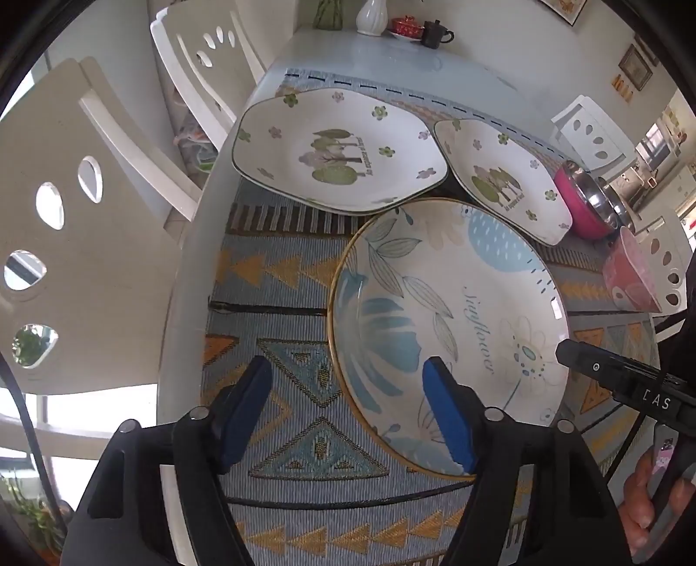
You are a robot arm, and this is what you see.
Between the surface at x=450, y=272 and the surface at x=165, y=150, what's closest to the camera?
the surface at x=450, y=272
how far between the surface at x=414, y=174 and the surface at x=215, y=265
18.3cm
Find the depth of the surface at x=215, y=265.
17.4cm
depth of the surface at x=454, y=80
42.3cm
Need the camera-distance difference: the surface at x=414, y=174 minus the surface at x=432, y=448.
9.4cm
The surface at x=530, y=179: less than 50cm from camera?
yes
Compute the norm of the vector from the surface at x=454, y=80 to the surface at x=165, y=150.
109.7cm
